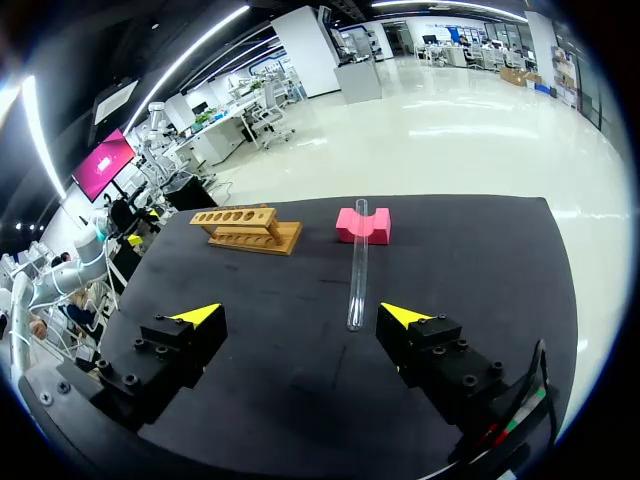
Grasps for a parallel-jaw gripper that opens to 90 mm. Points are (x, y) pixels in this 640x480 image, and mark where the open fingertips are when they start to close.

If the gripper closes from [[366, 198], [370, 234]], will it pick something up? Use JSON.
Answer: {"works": false, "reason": "slips"}

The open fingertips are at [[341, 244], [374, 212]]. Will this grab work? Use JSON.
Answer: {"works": true}

